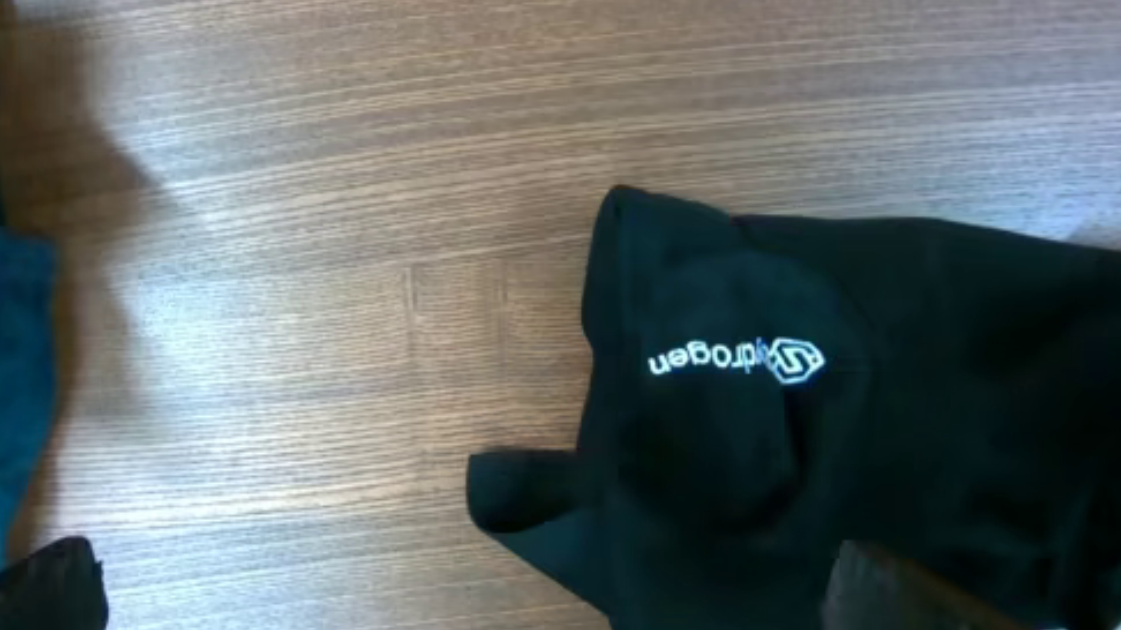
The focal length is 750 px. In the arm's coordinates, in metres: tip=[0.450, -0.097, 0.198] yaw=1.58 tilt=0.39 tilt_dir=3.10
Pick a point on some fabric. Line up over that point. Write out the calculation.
Fabric: pixel (909, 386)
Going straight down, the gripper lands at: (459, 362)
Error right in the picture ≈ 0.172 m
Error up in the picture ≈ -0.007 m
Picture right, in the arm's axes = (cos(yaw), sin(yaw)) = (cos(1.58), sin(1.58)) = (-0.009, 1.000)
Picture up, in the arm's axes = (-sin(yaw), cos(yaw)) = (-1.000, -0.009)
Move = error right × picture right + error up × picture up = 0.172 × (-0.009, 1.000) + (-0.007) × (-1.000, -0.009) = (0.005, 0.172) m
New position = tip + move = (0.450, -0.097) + (0.005, 0.172) = (0.455, 0.075) m
Length of the move = √(0.005² + 0.172²) = 0.172 m
Lined up before moving (within 0.02 m)? 0.172 ≥ 0.02, so no
